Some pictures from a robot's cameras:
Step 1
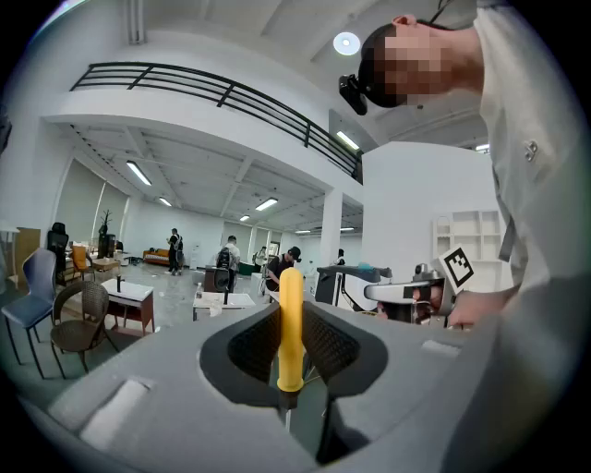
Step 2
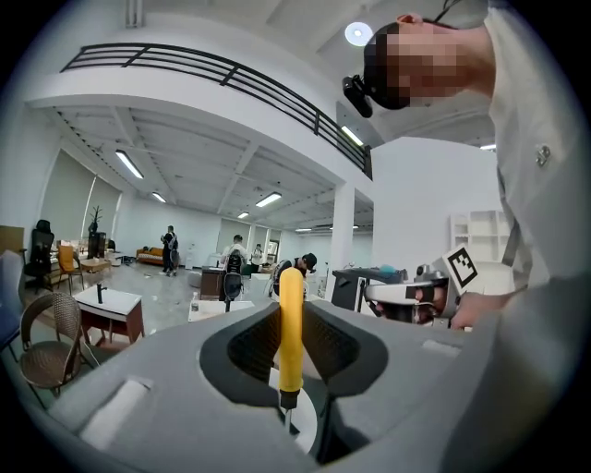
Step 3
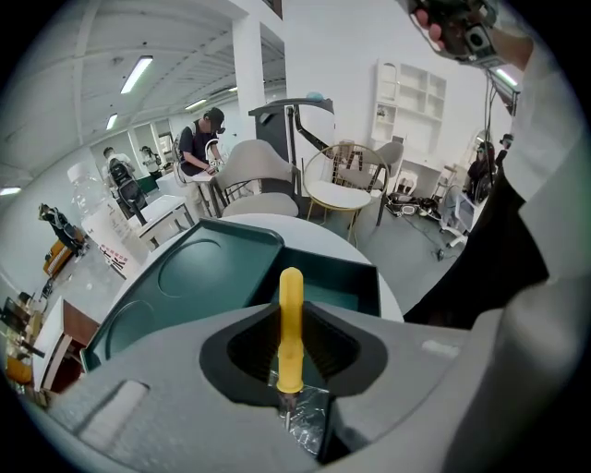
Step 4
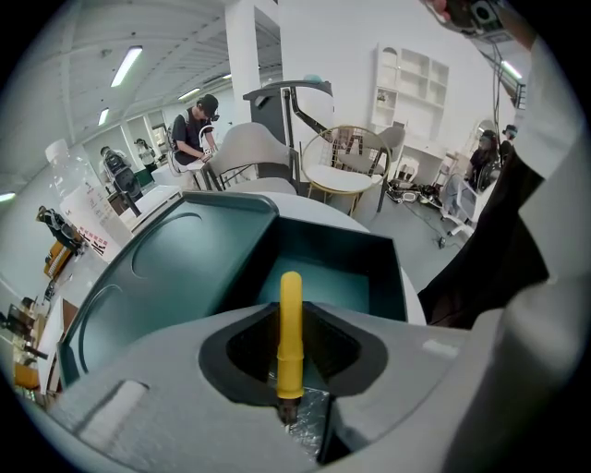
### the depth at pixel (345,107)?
~5.0 feet

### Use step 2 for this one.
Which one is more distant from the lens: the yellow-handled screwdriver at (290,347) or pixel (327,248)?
Pixel (327,248)

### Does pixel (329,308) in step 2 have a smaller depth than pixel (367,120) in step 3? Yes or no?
Yes

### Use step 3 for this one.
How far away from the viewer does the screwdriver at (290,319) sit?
~0.3 feet

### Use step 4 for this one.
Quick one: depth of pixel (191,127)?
~3.4 feet

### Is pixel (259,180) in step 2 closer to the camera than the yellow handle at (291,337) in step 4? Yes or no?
No

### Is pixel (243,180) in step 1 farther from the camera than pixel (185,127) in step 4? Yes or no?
Yes

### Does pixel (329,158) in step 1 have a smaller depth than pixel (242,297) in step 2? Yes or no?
Yes

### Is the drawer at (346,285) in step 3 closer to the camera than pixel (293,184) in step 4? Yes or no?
Yes

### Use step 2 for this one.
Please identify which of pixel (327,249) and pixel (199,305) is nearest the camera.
Pixel (199,305)

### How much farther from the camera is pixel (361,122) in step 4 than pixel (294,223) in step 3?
4.2 feet

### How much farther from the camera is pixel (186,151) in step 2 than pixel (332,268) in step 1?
1.1 feet

